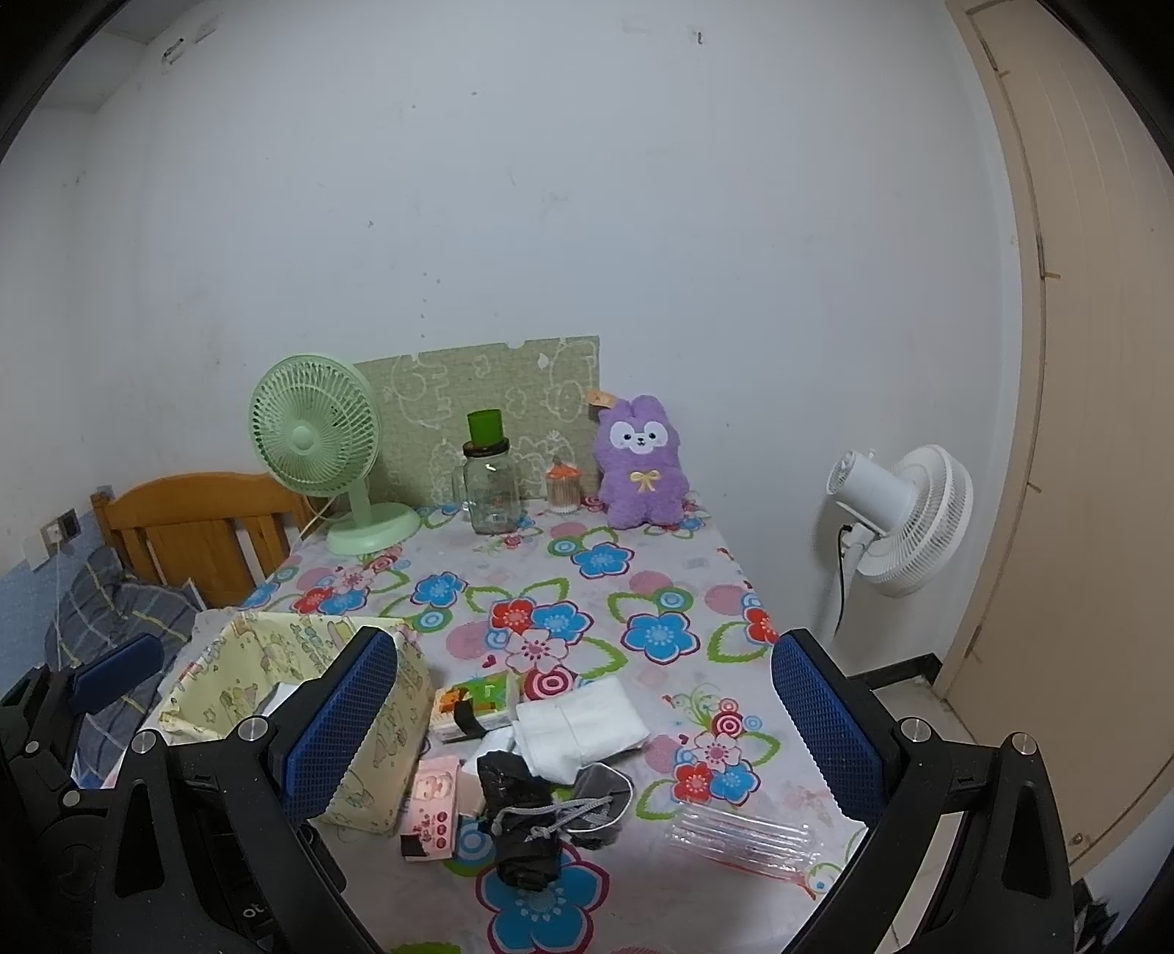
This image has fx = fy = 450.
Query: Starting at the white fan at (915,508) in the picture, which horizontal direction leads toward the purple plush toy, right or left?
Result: Left.
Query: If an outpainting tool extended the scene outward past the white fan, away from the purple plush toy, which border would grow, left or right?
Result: Right.
